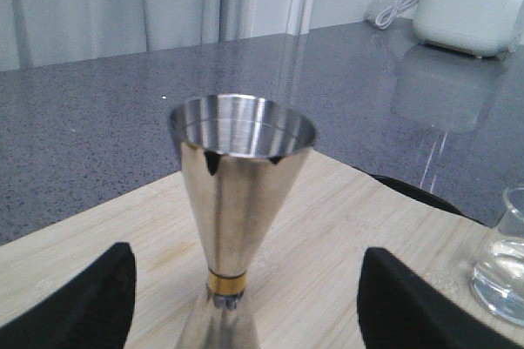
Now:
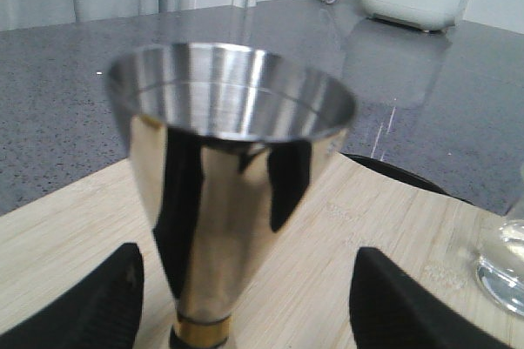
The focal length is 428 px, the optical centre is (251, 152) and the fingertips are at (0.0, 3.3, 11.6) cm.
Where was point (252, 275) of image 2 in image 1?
[254, 242]
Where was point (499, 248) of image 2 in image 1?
[490, 261]
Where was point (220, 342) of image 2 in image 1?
[237, 294]
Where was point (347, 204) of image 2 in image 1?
[365, 217]
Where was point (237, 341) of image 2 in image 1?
[257, 311]
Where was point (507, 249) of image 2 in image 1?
[497, 263]
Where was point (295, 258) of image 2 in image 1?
[312, 256]
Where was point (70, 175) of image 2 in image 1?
[138, 181]
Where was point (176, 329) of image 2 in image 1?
[208, 282]
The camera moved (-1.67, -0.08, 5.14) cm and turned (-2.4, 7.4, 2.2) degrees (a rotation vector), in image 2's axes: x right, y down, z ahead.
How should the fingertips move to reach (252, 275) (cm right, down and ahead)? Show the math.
In image 1: (254, 242)
Lens distortion: small
Without the rotation = (254, 242) rotated by (2.4, -7.4, -2.2) degrees = (202, 225)
Parallax in x = 202 − 252 = -50 px
Pixels from centre = 202 − 251 = -49 px
Depth = (focal length × move right − pixels from centre × move ahead) / parallax = (428 × (-1.67) − (-49) × 5.14) / (-50) = (-714.76 − (-251.86)) / (-50) = -462.9 / (-50) = 9.3 cm
Right of the camera = (x − centre x) × depth / focal length = (252 − 251) × 9.3 / 428 = 0.0 cm
Down from the camera = (y − centre y) × depth / focal length = (275 − 152) × 9.3 / 428 = 2.7 cm
From the fingertips = (right, down, depth) − fingertips = (0.0, 2.7, 9.3) − (0.0, 3.3, 11.6) = (0.0, -0.6, -2.3) cm
Between the fingers? maybe
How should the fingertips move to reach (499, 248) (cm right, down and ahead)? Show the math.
In image 1: (490, 261)
Lens distortion: small
Without the rotation = (490, 261) rotated by (2.4, -7.4, -2.2) degrees = (424, 229)
Parallax in x = 424 − 499 = -75 px
Pixels from centre = 424 − 251 = 173 px
Depth = (focal length × move right − pixels from centre × move ahead) / parallax = (428 × (-1.67) − 173 × 5.14) / (-75) = (-714.76 − 889.22) / (-75) = -1603.98 / (-75) = 21.4 cm
Right of the camera ≈ 12.3 cm
Down from the camera ≈ 4.7 cm
From the fingertips = (right, down, depth) − fingertips = (12.3, 4.7, 21.4) − (0.0, 3.3, 11.6) = (12.3, 1.4, 9.8) cm
Between the fingers? no
